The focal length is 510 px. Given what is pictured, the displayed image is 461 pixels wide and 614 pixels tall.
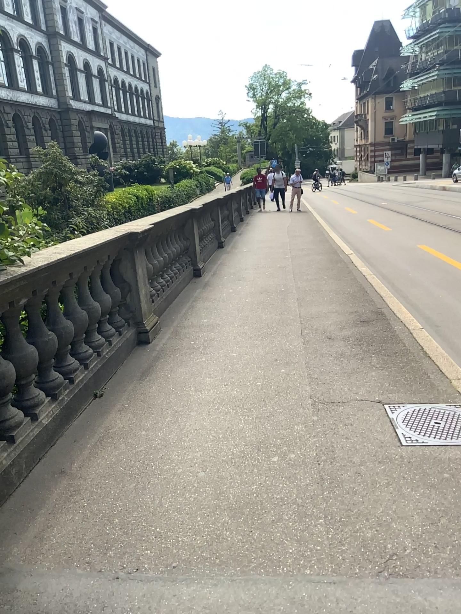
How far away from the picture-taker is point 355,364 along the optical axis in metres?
4.26

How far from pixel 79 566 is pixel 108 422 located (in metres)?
1.33

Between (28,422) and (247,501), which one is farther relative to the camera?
(28,422)

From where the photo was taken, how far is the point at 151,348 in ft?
15.7

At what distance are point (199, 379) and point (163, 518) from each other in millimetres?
1751

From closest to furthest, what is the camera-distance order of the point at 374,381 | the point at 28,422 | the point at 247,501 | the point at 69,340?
1. the point at 247,501
2. the point at 28,422
3. the point at 69,340
4. the point at 374,381

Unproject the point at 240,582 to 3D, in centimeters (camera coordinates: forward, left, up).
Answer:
(200, -4, -111)

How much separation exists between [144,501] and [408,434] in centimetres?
160

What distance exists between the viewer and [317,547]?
2.18 meters

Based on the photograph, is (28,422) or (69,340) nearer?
(28,422)

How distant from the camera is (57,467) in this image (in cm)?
282

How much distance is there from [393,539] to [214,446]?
1.19 meters

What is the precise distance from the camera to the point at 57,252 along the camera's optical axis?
10.8ft

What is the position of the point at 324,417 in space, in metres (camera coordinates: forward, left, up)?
(3.38, -0.63, -0.77)

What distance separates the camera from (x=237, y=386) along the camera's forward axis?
3.95 m

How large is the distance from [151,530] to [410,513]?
3.92 feet

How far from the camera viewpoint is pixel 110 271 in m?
4.12

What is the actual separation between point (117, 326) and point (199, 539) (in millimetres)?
2433

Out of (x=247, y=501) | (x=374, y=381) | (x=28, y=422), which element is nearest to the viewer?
(x=247, y=501)

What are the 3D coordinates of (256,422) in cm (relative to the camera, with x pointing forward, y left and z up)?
(335, -18, -80)

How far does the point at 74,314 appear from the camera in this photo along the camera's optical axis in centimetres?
345

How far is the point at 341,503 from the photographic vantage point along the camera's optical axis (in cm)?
245
